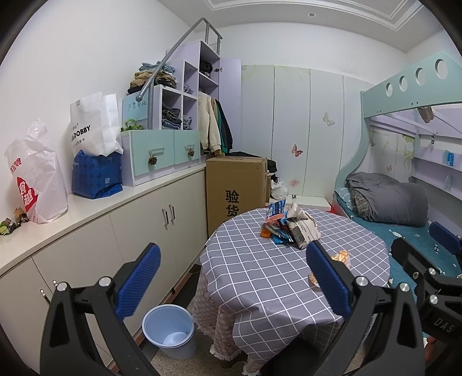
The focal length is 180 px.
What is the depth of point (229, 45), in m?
1.607
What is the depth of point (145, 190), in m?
0.782
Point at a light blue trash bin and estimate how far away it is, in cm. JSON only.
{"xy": [167, 325], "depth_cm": 70.1}
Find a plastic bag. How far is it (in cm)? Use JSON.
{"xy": [95, 124], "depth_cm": 58.5}
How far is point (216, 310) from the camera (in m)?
0.506
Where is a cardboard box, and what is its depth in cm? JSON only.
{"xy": [236, 180], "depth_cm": 131.4}
